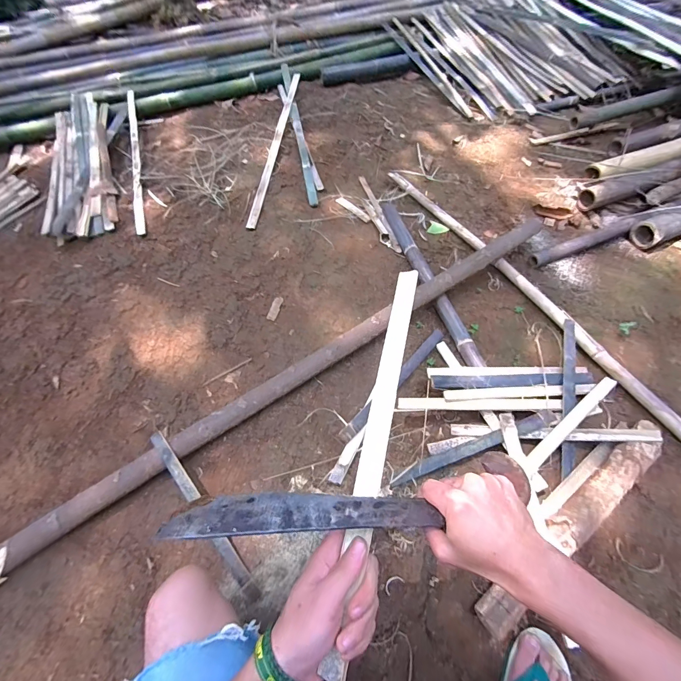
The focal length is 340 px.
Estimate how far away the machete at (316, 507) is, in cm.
34.1
